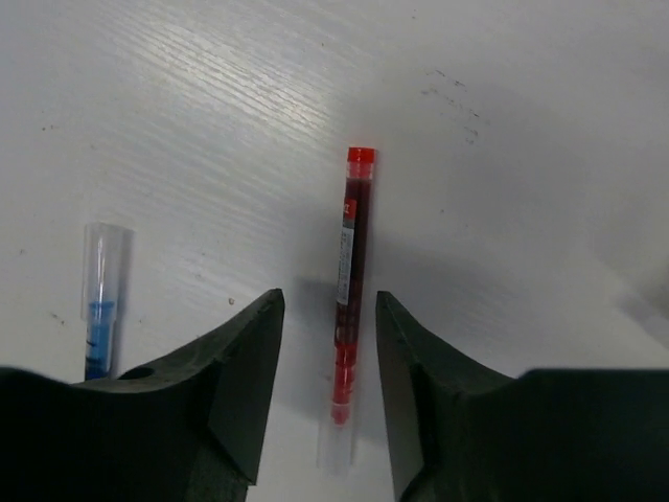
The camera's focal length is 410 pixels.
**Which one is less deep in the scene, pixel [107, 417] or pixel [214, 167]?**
pixel [107, 417]

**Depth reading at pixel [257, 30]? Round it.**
approximately 0.14 m

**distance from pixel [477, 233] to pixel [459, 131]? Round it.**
approximately 0.04 m

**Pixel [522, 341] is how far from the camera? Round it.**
approximately 0.17 m

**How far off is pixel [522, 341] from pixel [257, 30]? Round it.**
approximately 0.15 m

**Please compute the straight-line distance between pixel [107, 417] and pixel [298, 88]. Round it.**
approximately 0.12 m

